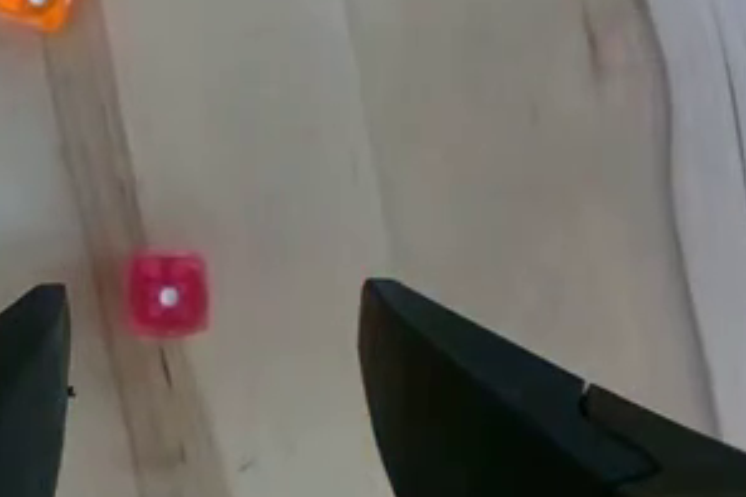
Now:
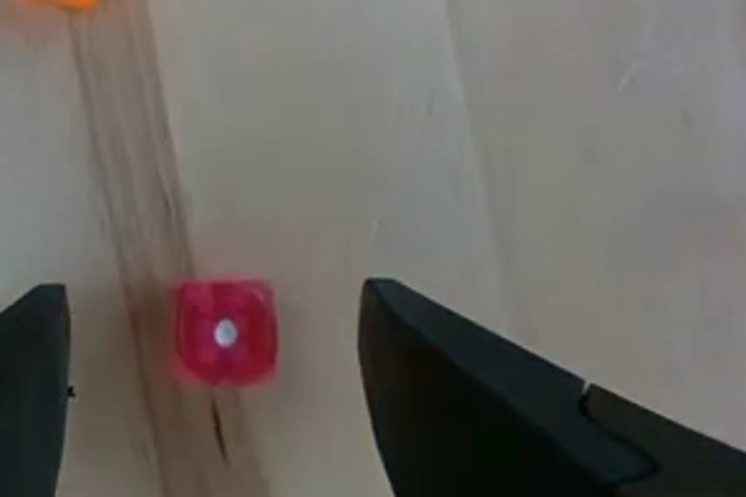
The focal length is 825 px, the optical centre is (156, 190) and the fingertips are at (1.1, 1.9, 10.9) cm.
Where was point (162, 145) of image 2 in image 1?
[118, 140]
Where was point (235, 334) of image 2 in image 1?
[177, 297]
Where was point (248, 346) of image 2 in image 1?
[187, 306]
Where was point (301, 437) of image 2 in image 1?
[230, 369]
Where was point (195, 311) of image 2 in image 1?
[146, 278]
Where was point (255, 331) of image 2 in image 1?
[193, 293]
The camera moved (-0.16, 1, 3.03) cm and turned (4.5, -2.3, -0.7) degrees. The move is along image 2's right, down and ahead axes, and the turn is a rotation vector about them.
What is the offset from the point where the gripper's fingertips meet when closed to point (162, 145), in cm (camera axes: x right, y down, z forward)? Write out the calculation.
Same point in image 1: (118, 140)
Lens distortion: small
With the camera's turn undone = (118, 140) rotated by (-4.5, 2.3, 0.7) degrees = (151, 205)
Disparity in y = 205 - 145 = 60 px
Pixels from centre = 205 - 190 = 15 px
Depth = (focal length · move down - pixels from centre · move ahead) / disparity = (825 · 1 - 15 · 3.03) / 60 = (825 - 45.45) / 60 = 779.55 / 60 = 13.0 cm
Right of the camera = (x - centre x) · depth / focal length = (162 - 156) · 13.0 / 825 = 0.1 cm
Down from the camera = (y - centre y) · depth / focal length = (145 - 190) · 13.0 / 825 = -0.7 cm
Offset = (right, down, depth) - fingertips = (0.1, -0.7, 13.0) - (1.1, 1.9, 10.9) = (-1.0, -2.6, 2.1) cm
Between the fingers? no
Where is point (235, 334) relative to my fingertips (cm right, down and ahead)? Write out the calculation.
Same point in image 1: (177, 297)
Lens distortion: small
With the camera's turn undone = (177, 297) rotated by (-4.5, 2.3, 0.7) degrees = (209, 364)
Disparity in y = 364 - 334 = 30 px
Pixels from centre = 364 - 190 = 174 px
Depth = (focal length · move down - pixels from centre · move ahead) / disparity = (825 · 1 - 174 · 3.03) / 30 = (825 - 527.22) / 30 = 297.78 / 30 = 9.9 cm
Right of the camera = (x - centre x) · depth / focal length = (235 - 156) · 9.9 / 825 = 0.9 cm
Down from the camera = (y - centre y) · depth / focal length = (334 - 190) · 9.9 / 825 = 1.7 cm
Offset = (right, down, depth) - fingertips = (0.9, 1.7, 9.9) - (1.1, 1.9, 10.9) = (-0.2, -0.2, -1.0) cm
Between the fingers? yes
